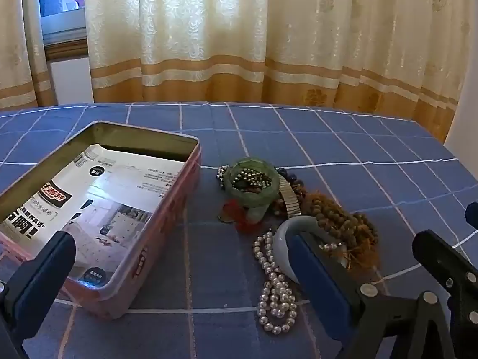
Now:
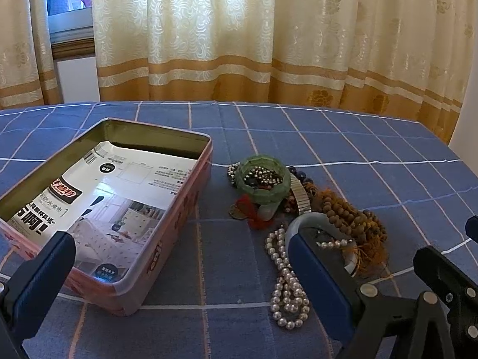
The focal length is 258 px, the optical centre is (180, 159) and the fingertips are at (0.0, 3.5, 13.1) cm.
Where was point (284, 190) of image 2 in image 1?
[273, 193]
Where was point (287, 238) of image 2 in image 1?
[275, 241]
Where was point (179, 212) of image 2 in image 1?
[165, 216]
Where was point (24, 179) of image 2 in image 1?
[16, 183]
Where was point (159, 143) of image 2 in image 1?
[148, 146]
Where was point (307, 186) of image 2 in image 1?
[297, 188]
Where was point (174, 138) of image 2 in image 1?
[163, 141]
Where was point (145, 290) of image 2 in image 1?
[132, 294]
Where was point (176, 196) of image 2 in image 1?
[163, 200]
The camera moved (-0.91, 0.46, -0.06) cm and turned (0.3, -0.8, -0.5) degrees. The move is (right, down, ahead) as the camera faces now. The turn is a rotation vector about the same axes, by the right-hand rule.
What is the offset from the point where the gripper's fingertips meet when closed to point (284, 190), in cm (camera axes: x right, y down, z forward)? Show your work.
Same point in image 1: (273, 193)
Lens distortion: small
With the camera's turn undone = (273, 193) rotated by (-0.3, 0.8, 0.5) degrees = (277, 195)
Shift in x = 277 - 284 = -7 px, too small to triangulate
Depth by eye ≈ 23.3 cm
Right of the camera ≈ 10.0 cm
Down from the camera ≈ 3.0 cm
Offset = (right, down, depth) - fingertips = (10.0, 3.0, 23.3) - (0.0, 3.5, 13.1) = (10.0, -0.5, 10.2) cm
Between the fingers? no
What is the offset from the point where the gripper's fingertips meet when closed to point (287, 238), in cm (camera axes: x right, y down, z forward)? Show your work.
Same point in image 1: (275, 241)
Lens distortion: too large to triangulate
Depth by eye ≈ 19.9 cm
Right of the camera ≈ 9.1 cm
Down from the camera ≈ 6.7 cm
Offset = (right, down, depth) - fingertips = (9.1, 6.7, 19.9) - (0.0, 3.5, 13.1) = (9.1, 3.2, 6.8) cm
Between the fingers? no
